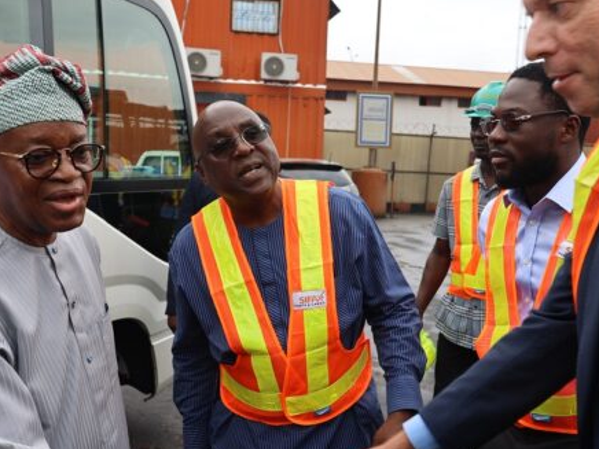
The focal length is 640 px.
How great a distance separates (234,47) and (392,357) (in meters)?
12.7

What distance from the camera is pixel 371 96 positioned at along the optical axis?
14.3 m

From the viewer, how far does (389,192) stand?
60.6ft

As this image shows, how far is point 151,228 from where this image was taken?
3790 mm

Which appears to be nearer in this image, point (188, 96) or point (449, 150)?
point (188, 96)

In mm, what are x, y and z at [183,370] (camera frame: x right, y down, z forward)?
(-380, 479, 2142)

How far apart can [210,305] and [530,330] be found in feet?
3.12

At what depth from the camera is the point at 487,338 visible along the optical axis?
2370 mm

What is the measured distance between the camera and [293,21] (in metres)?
13.9

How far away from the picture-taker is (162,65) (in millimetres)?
3976

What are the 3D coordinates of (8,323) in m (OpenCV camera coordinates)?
(-0.60, 0.21, 1.38)

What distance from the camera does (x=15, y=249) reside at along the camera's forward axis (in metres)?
1.49

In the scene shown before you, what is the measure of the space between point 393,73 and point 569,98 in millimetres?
28554

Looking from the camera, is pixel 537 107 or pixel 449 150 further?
pixel 449 150

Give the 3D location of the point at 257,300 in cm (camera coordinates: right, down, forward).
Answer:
(-12, 23, 194)

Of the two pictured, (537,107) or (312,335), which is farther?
(537,107)

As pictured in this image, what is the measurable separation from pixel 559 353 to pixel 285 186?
3.25ft

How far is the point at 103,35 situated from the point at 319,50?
436 inches

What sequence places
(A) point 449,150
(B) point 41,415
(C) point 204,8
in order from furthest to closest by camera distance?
(A) point 449,150 > (C) point 204,8 > (B) point 41,415

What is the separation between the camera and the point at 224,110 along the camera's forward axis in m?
2.13

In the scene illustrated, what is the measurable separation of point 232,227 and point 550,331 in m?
1.01

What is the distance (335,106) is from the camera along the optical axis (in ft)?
84.1

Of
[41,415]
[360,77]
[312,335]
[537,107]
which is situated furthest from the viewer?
[360,77]
